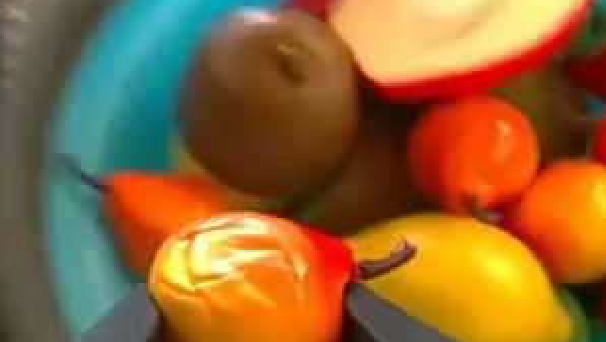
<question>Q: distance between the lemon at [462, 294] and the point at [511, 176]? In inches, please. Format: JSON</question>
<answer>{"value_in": 1.3}</answer>
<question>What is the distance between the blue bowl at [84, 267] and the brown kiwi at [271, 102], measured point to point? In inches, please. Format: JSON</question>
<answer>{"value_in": 2.4}</answer>
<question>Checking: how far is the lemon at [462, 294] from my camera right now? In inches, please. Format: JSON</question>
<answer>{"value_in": 6.2}</answer>
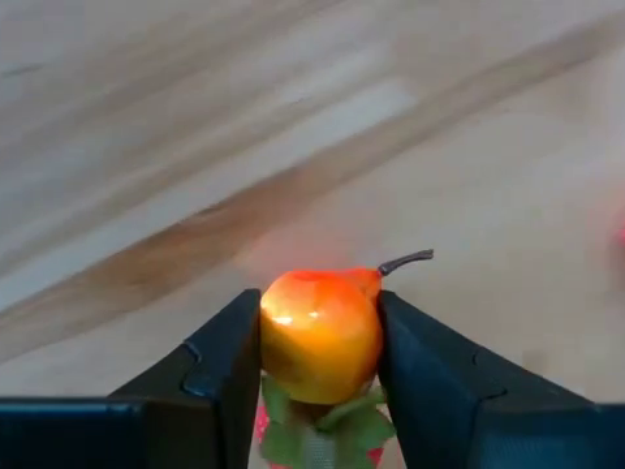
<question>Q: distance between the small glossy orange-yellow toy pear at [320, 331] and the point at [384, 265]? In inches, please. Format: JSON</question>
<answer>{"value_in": 1.7}</answer>
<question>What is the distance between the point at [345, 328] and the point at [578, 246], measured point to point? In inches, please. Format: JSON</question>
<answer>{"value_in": 4.0}</answer>
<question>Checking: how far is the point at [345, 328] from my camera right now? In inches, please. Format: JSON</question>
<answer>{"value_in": 3.4}</answer>
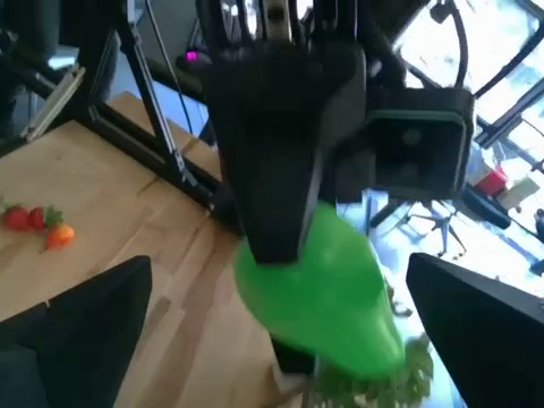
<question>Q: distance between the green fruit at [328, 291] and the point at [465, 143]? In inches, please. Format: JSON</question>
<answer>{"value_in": 4.4}</answer>
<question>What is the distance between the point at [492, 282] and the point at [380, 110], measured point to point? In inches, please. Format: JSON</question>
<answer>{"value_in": 4.4}</answer>
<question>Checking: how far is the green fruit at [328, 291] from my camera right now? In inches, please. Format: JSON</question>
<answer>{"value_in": 3.9}</answer>
